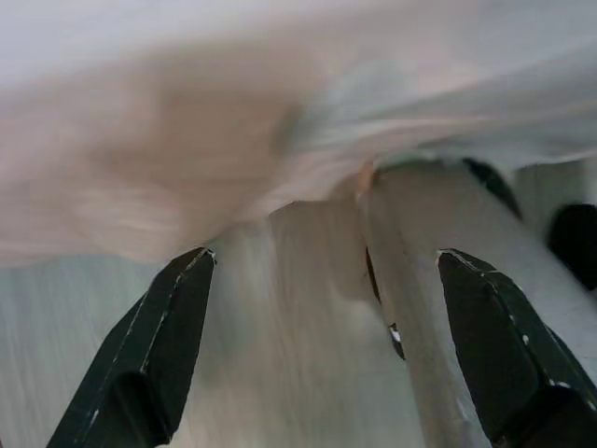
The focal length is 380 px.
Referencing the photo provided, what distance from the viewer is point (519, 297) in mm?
83

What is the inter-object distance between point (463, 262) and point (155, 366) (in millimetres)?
75

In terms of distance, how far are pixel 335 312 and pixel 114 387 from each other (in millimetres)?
518

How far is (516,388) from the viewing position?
0.239 ft

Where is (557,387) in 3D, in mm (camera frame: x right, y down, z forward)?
(44, 28, 65)

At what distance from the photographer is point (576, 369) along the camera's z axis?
6.8 centimetres

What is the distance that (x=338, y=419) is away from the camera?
56.3 cm

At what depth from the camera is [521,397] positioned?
7.1 centimetres

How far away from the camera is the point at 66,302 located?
0.600 metres

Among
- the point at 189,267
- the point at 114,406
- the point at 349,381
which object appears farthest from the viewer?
the point at 349,381

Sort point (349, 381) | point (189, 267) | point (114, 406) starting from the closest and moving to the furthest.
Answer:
point (114, 406), point (189, 267), point (349, 381)

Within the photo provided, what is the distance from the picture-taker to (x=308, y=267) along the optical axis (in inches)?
22.11

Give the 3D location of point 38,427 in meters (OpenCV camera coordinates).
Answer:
(-0.411, 0.319, 0.593)

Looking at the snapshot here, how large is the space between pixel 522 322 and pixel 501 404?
1.7 cm

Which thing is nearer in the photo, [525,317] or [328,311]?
[525,317]

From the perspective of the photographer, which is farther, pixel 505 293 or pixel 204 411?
pixel 204 411

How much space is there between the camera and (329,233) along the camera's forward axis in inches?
21.96

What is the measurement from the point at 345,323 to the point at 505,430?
1.649ft

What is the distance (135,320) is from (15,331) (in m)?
0.701

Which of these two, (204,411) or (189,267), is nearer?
(189,267)

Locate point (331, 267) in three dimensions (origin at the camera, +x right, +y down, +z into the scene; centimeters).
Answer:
(4.4, 6.5, 55.9)

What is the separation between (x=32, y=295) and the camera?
608 millimetres

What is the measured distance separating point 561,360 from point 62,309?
691mm
